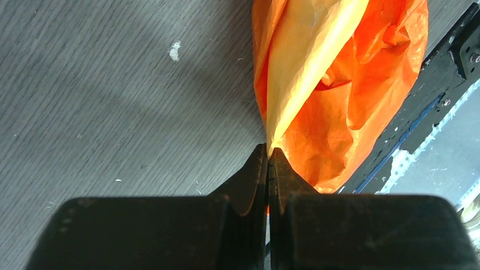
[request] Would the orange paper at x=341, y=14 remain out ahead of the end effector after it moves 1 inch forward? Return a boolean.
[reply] false
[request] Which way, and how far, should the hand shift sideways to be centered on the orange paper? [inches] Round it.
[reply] right by 1
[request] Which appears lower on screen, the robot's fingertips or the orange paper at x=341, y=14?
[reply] the robot's fingertips
